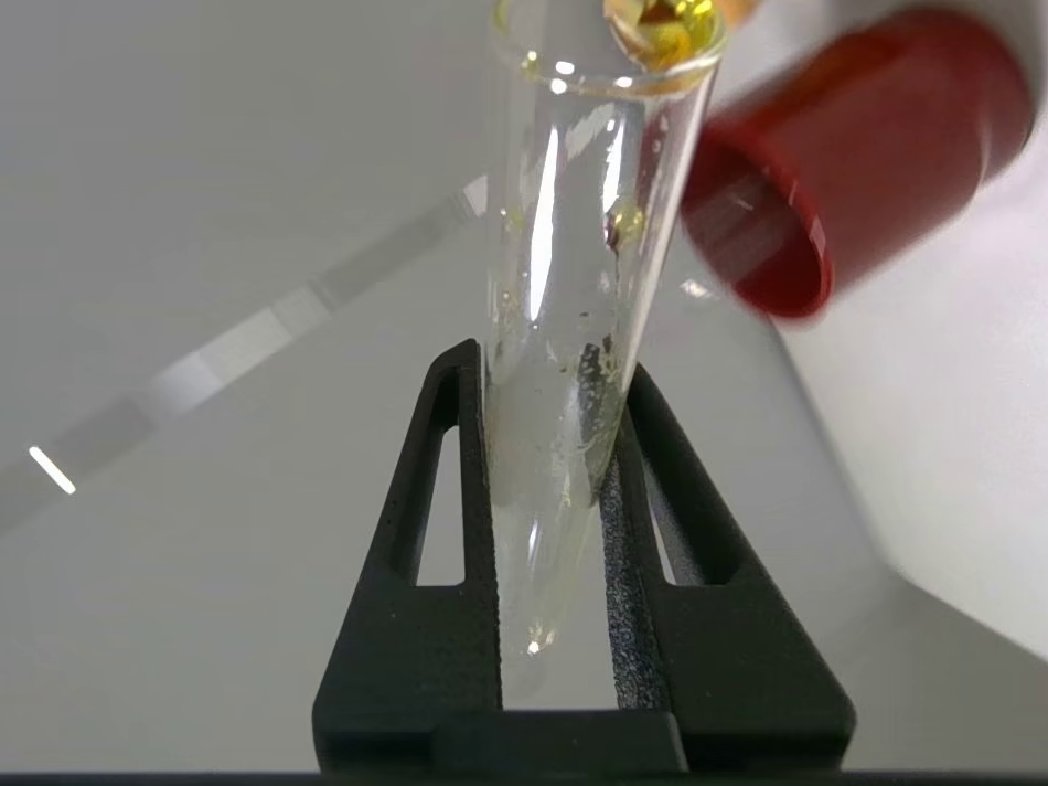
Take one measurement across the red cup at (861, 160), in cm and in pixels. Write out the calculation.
True size: about 6.9 cm
Endpoints: (795, 67), (916, 238)
Size in the image = sqrt((916 - 795)^2 + (238 - 67)^2) = 209 px
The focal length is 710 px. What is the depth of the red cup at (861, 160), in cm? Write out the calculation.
Depth = focal length * true size / size in the image = 710 * 6.9 / 209 = 23.4 cm
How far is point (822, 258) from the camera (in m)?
0.220
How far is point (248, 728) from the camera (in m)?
0.454
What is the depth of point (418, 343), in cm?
42.7
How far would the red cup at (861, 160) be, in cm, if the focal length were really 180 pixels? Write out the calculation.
Depth = focal length * true size / size in the image = 180 * 6.9 / 209 = 5.9 cm
